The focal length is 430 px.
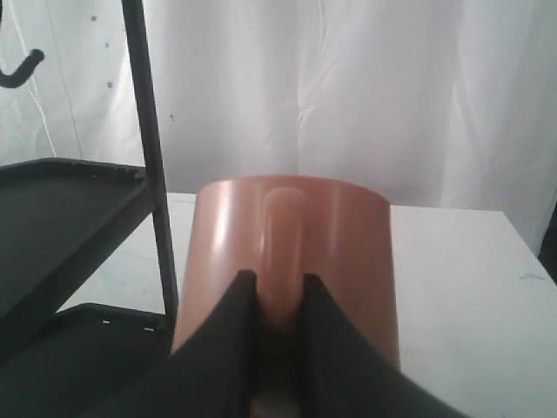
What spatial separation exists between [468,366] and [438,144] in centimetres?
36.4

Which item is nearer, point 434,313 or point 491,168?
point 434,313

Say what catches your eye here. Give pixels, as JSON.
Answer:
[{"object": "rack hook", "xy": [19, 71]}]

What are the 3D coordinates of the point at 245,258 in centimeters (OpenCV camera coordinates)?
(-0.8, 1.8, 11.4)

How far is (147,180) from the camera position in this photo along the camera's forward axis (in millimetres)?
339

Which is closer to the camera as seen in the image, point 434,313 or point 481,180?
point 434,313

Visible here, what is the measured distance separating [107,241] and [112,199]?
0.055 metres

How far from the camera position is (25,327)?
20.6 cm

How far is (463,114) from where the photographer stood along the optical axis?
63.6 cm

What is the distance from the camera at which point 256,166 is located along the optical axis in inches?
28.34

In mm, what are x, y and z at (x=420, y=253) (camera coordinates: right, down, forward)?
(182, 81, 546)

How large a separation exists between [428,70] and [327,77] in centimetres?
14.3

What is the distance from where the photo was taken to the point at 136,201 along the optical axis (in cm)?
31.6

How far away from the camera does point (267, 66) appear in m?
0.640

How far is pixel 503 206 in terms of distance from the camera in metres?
0.692

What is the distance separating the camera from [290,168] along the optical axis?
71.2 centimetres

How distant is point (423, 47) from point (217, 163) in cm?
36.4

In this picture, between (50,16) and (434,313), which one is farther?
(50,16)
